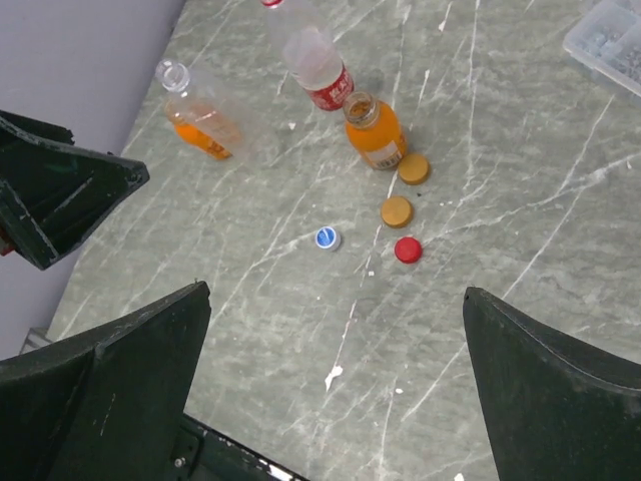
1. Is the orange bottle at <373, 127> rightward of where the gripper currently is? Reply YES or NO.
YES
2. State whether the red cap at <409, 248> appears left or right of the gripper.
The answer is right.
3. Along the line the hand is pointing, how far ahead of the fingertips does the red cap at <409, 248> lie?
25.0 cm ahead.
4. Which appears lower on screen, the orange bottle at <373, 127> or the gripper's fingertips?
In the frame, the gripper's fingertips appear lower than the orange bottle at <373, 127>.
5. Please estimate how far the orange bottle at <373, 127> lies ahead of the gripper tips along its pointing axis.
33.0 cm along the approach axis.
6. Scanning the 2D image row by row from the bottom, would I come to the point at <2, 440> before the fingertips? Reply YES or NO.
YES.
